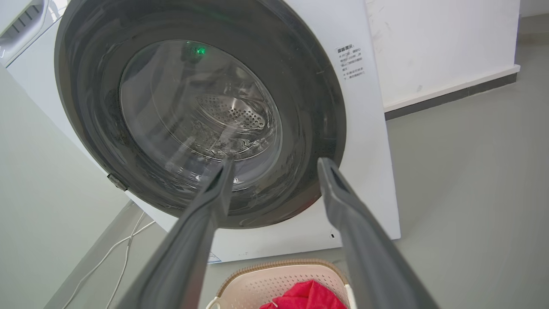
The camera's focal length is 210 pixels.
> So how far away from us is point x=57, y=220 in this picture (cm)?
Approximately 102.0 centimetres.
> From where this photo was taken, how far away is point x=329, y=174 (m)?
Approximately 0.096 metres.
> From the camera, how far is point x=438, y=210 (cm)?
Approximately 56.0 centimetres.
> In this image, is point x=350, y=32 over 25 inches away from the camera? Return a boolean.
False
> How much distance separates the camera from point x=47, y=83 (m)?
Approximately 0.378 metres.
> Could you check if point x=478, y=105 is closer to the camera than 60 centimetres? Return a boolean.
False
